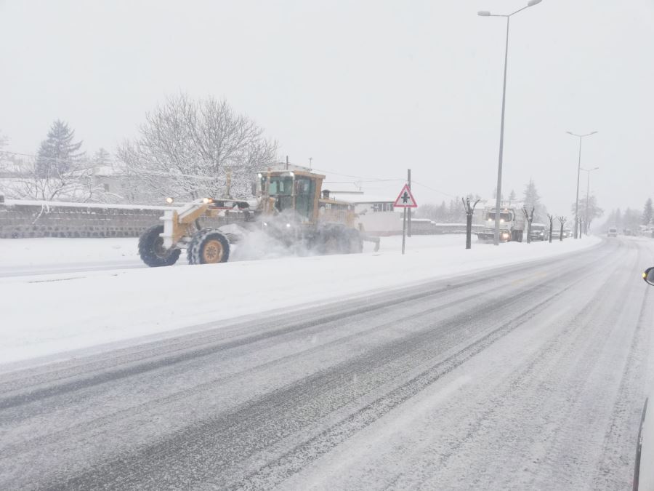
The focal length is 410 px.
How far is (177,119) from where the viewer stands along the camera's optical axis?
26.1 m

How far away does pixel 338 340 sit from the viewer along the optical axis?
448 centimetres

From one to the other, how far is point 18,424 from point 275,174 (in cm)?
1177

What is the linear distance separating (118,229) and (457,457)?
63.6 ft

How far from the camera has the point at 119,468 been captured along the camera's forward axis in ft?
6.86

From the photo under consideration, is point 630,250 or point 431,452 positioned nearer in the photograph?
point 431,452

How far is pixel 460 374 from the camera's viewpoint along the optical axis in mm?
3523

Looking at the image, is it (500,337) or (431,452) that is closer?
(431,452)

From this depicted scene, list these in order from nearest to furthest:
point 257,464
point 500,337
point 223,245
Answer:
point 257,464
point 500,337
point 223,245

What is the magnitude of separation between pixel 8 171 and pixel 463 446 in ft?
111

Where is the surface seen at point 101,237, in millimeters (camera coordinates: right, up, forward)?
(-9947, 352, 17859)

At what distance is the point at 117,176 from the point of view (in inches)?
1101

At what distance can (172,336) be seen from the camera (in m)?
4.52

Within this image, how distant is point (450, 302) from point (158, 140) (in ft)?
80.1

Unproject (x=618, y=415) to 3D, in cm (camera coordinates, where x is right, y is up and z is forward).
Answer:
(205, -120, 285)

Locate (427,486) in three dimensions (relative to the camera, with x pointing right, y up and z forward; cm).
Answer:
(50, -119, 200)

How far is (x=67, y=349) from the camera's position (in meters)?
4.01

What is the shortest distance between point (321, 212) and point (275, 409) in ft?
40.6

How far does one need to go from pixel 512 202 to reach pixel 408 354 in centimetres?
4049

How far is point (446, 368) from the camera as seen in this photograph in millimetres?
3666

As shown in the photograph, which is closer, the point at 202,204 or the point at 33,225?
the point at 202,204

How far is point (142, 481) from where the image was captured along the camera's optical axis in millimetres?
1982

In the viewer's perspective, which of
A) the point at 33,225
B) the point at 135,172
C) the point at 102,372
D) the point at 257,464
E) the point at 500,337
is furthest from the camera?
the point at 135,172
